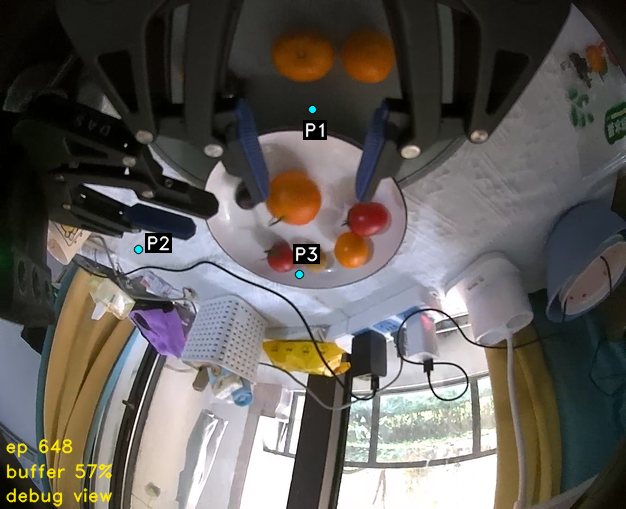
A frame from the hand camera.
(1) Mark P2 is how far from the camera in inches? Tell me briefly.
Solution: Mark P2 appears at a camera distance of 11.8 inches.
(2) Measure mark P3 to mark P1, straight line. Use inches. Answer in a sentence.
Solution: Between mark P3 and mark P1, the distance is 6.7 inches.
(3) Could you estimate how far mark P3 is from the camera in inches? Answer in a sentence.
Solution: The distance between the camera and mark P3 comes out to 10.4 inches.
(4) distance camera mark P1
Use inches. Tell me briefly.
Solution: From the lens, mark P1 is about 6.0 inches away.
